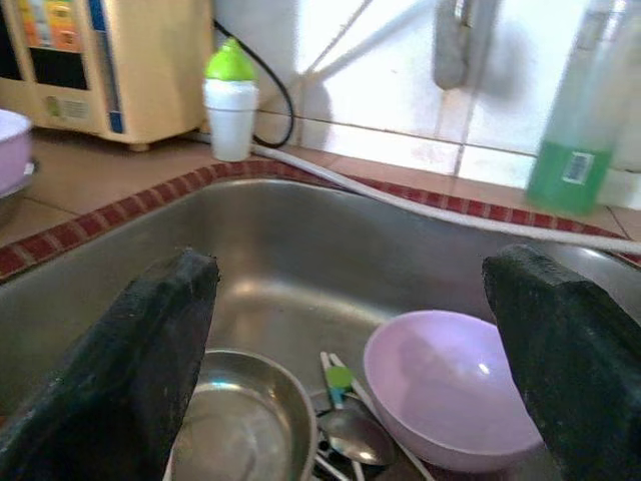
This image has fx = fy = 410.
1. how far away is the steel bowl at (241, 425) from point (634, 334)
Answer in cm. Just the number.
30.5
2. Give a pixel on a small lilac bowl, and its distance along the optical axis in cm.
(452, 387), 33.2 cm
